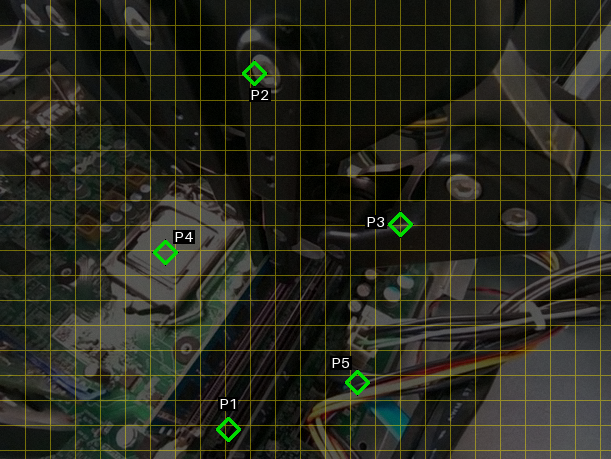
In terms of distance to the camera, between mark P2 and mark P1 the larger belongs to mark P1.
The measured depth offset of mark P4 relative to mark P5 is 0.063 m.
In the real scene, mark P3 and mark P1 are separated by 0.106 m, point to point.
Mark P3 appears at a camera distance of 0.094 m.
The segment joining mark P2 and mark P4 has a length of 0.139 m.
